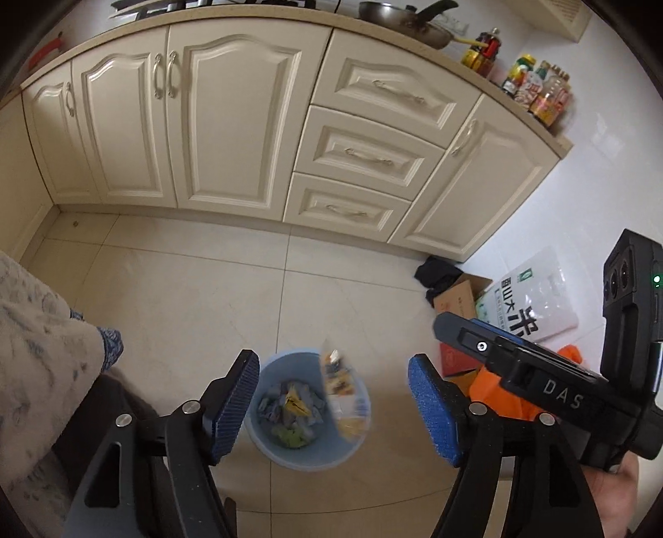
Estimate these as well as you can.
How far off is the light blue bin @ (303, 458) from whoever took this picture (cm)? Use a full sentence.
In camera coordinates, the light blue bin @ (303, 458) has a depth of 45.2 centimeters.
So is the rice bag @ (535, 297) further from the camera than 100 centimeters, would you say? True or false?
False
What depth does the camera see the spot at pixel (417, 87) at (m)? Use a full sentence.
The depth of the spot at pixel (417, 87) is 0.453 meters.
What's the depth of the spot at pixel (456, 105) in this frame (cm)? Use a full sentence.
Looking through the camera, the spot at pixel (456, 105) is about 47.7 centimeters away.
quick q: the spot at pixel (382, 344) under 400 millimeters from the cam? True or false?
False
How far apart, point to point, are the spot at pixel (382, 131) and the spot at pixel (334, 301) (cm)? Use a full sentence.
The spot at pixel (382, 131) and the spot at pixel (334, 301) are 54.2 centimeters apart.
